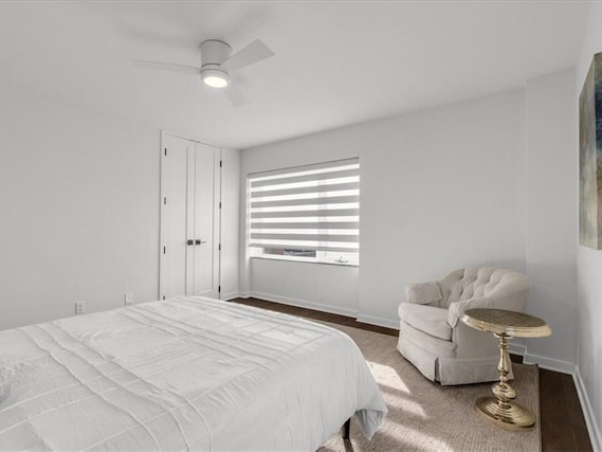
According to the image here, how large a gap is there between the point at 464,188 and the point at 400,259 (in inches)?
42.7

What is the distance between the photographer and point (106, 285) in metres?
3.88

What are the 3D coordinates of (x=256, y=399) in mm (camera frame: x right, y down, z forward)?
(-167, 647, 1207)

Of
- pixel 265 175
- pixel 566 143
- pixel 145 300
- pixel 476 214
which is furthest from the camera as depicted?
pixel 265 175

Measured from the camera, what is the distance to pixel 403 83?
3133 mm

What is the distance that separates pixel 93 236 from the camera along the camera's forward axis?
3778mm

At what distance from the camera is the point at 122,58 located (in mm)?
2618

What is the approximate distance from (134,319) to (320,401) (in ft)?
4.27

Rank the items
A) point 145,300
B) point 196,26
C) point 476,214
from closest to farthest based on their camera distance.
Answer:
point 196,26
point 476,214
point 145,300

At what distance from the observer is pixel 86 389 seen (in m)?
1.16

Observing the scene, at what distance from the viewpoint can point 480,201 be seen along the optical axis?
3498 mm

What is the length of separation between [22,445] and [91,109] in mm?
3851

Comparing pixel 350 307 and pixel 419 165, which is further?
pixel 350 307

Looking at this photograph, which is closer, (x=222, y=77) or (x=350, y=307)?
(x=222, y=77)

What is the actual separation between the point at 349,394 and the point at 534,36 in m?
2.77

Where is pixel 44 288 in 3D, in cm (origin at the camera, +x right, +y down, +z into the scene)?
(-273, 67, 338)

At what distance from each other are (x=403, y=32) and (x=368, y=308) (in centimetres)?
314

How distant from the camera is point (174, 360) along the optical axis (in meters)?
1.43

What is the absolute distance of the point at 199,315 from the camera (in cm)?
213

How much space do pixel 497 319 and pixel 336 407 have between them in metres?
1.38

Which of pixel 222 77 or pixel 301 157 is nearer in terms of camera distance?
pixel 222 77

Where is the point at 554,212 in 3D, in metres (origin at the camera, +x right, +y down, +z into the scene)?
(2.24, -0.12, 2.94)

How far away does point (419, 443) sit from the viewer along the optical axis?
6.26ft
